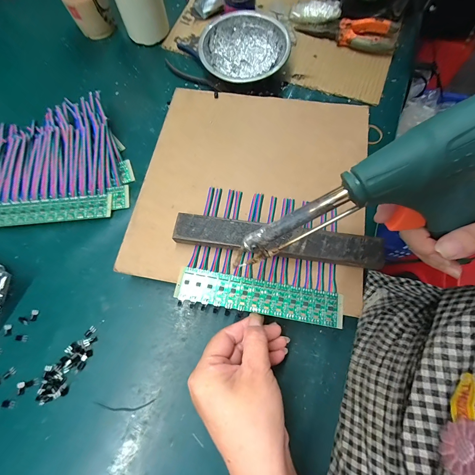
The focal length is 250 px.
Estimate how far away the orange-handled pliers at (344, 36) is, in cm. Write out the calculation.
Edge pixels: (294, 24), (398, 39)
Real span across the line of sight ≈ 16.8 cm
Apparent span = √((398 − 294)² + (39 − 24)²) = 105 px
Distance = focal length × real span / apparent span = 250 × 16.8 / 105 = 40.0 cm
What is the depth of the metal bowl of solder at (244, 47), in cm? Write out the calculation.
Edge pixels: (198, 47), (291, 47)
Real span across the line of sight ≈ 13.8 cm
Apparent span = 291 − 198 = 93 px
Distance = focal length × real span / apparent span = 250 × 13.8 / 93 = 37.1 cm
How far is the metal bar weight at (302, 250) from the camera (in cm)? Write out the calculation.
Edge pixels: (175, 226), (383, 254)
Real span across the line of sight ≈ 21.8 cm
Apparent span = √((383 − 175)² + (254 − 226)²) = 210 px
Distance = focal length × real span / apparent span = 250 × 21.8 / 210 = 26.0 cm
